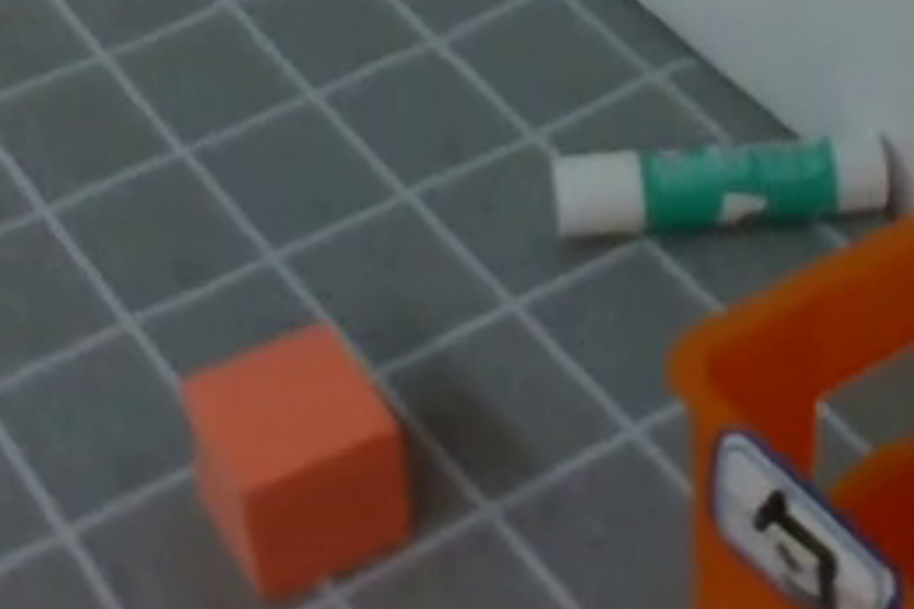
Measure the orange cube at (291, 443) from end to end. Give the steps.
True span ≈ 5.1 cm
Opposite edges: (252, 350), (345, 569)
Span in the image = √((345 − 252)² + (569 − 350)²) = 238 px
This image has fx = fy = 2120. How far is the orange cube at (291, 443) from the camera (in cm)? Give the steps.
Depth = focal length × true span / span in the image = 2120 × 5.1 / 238 = 45.4 cm
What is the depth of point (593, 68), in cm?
58.0
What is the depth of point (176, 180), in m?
0.55
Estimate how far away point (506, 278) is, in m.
0.52
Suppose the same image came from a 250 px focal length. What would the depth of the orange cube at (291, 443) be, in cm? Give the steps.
Depth = focal length × true span / span in the image = 250 × 5.1 / 238 = 5.4 cm
